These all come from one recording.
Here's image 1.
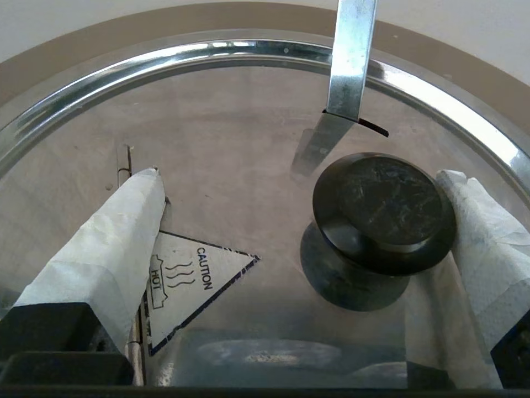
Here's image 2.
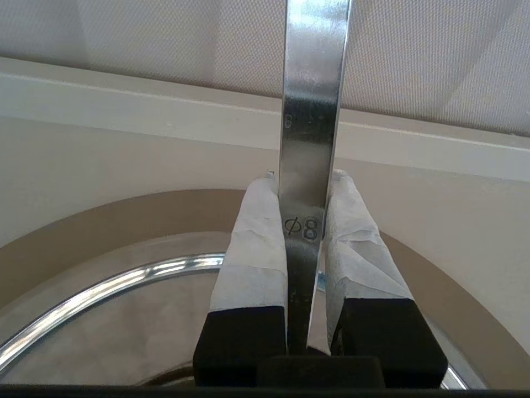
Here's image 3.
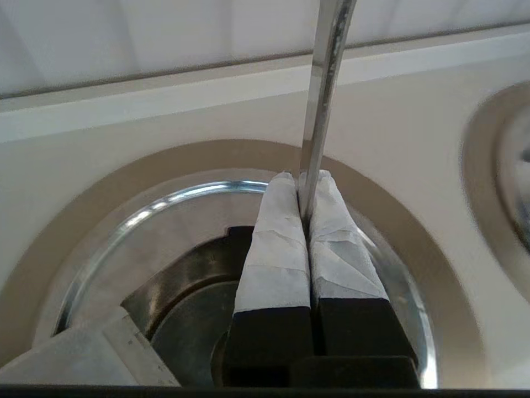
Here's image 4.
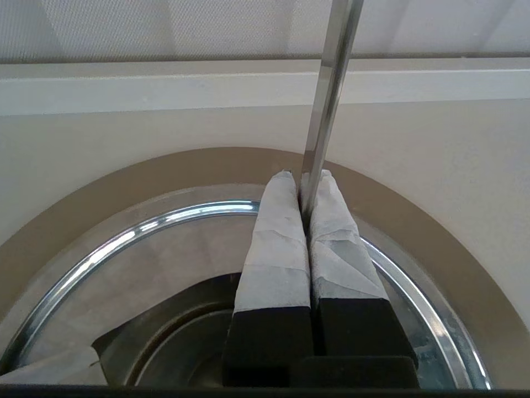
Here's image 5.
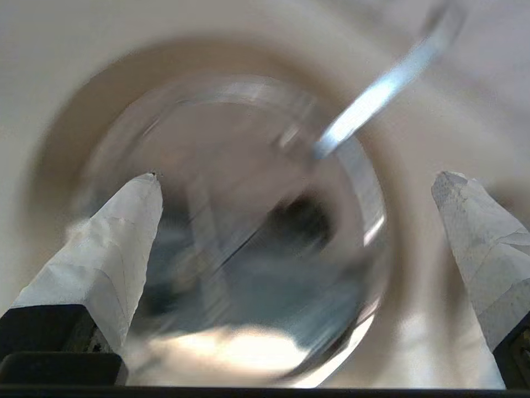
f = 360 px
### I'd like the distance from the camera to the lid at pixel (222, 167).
~27.4 cm

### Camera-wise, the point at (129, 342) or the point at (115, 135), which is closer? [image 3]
The point at (129, 342)

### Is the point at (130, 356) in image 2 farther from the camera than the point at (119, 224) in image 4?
No

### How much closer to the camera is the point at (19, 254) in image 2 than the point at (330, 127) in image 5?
16.5 cm

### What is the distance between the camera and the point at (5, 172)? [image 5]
~20.8 cm

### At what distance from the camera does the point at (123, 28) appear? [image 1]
~17.0 cm

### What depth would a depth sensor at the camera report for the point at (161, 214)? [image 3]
~26.9 cm

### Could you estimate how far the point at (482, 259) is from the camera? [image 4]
~19.6 cm

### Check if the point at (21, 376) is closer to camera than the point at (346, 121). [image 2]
Yes

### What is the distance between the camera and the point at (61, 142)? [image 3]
~29.4 cm

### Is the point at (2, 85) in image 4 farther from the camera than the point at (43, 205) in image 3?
No

